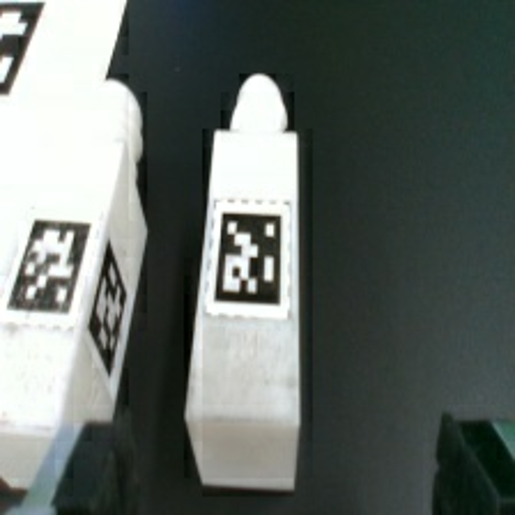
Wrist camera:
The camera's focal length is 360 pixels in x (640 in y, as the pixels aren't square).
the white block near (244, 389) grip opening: 1.2 inches
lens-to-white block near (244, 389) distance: 3.8 inches
